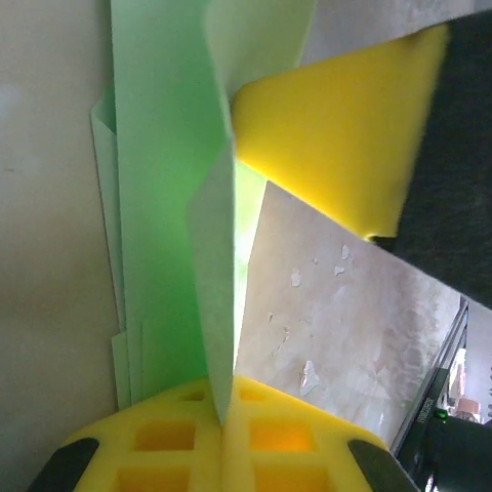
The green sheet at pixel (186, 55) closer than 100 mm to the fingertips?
Yes

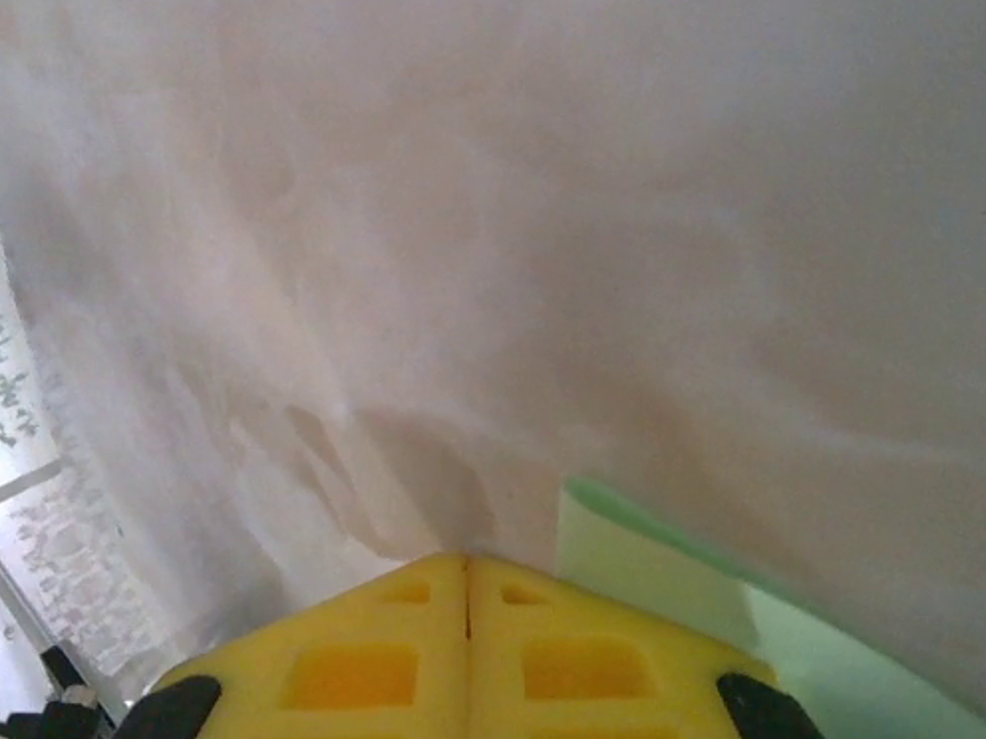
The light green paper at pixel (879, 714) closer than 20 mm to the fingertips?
No

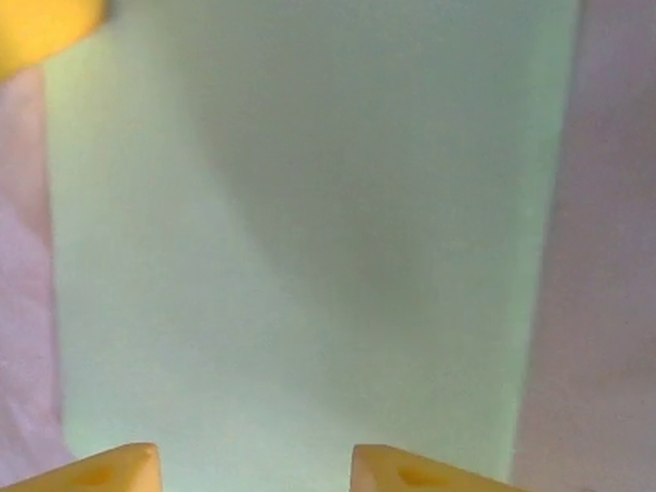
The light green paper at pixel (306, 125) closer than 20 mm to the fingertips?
No

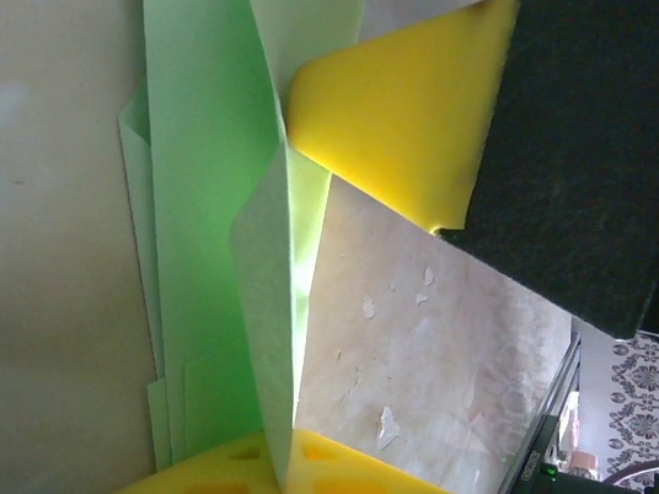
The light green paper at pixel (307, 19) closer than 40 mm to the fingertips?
No

